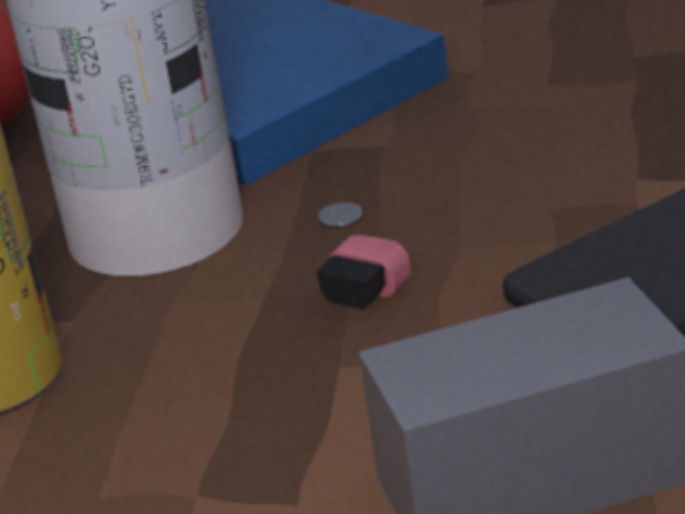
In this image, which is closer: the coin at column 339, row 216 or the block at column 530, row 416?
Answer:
the block
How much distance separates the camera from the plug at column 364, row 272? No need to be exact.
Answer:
approximately 23 in
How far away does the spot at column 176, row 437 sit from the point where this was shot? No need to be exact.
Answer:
approximately 21 in
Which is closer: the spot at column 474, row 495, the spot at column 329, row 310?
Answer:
the spot at column 474, row 495
